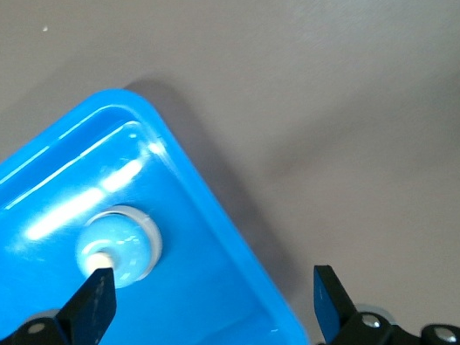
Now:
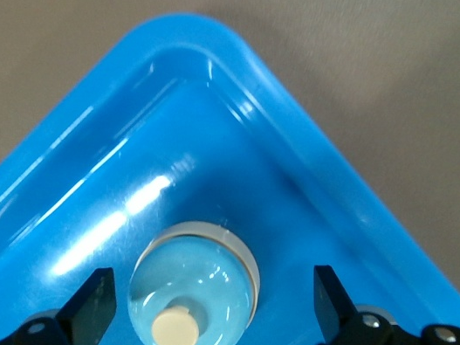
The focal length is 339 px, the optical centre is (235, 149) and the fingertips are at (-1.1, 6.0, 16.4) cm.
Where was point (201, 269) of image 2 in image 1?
[122, 234]
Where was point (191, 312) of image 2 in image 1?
[111, 256]
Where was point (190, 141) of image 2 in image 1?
[126, 159]
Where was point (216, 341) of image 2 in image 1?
[124, 275]
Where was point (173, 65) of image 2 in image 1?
[116, 114]
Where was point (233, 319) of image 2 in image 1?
[137, 265]
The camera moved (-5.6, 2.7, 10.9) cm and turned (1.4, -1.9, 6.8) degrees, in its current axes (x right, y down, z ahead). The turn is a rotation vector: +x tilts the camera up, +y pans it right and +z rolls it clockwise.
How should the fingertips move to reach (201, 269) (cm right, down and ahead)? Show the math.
In image 1: (122, 234)
Lens distortion: small
Without the rotation = (122, 234) rotated by (-1.4, 1.9, -6.8) degrees = (145, 254)
Disparity in x = 145 - 201 = -56 px
Pixels from centre = 145 - 235 = -90 px
Depth = (focal length * move right - pixels from centre * move ahead) / disparity = (339 * (-5.6) - (-90) * 10.9) / (-56) = (-1898.4 - (-981)) / (-56) = -917.4 / (-56) = 16.4 cm
Right of the camera = (x - centre x) * depth / focal length = (201 - 235) * 16.4 / 339 = -1.6 cm
Down from the camera = (y - centre y) * depth / focal length = (269 - 149) * 16.4 / 339 = 5.8 cm
Offset = (right, down, depth) - fingertips = (-1.6, 5.8, 16.4) - (-1.1, 6.0, 16.4) = (-0.5, -0.2, 0.0) cm
Between the fingers? yes
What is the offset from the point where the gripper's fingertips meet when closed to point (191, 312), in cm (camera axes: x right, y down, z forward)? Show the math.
In image 1: (111, 256)
Lens distortion: small
Without the rotation = (111, 256) rotated by (-1.4, 1.9, -6.8) degrees = (137, 277)
Disparity in x = 137 - 191 = -54 px
Pixels from centre = 137 - 235 = -98 px
Depth = (focal length * move right - pixels from centre * move ahead) / disparity = (339 * (-5.6) - (-98) * 10.9) / (-54) = (-1898.4 - (-1068.2)) / (-54) = -830.2 / (-54) = 15.4 cm
Right of the camera = (x - centre x) * depth / focal length = (191 - 235) * 15.4 / 339 = -2.0 cm
Down from the camera = (y - centre y) * depth / focal length = (312 - 149) * 15.4 / 339 = 7.4 cm
Offset = (right, down, depth) - fingertips = (-2.0, 7.4, 15.4) - (-1.1, 6.0, 16.4) = (-0.9, 1.4, -1.0) cm
Between the fingers? maybe
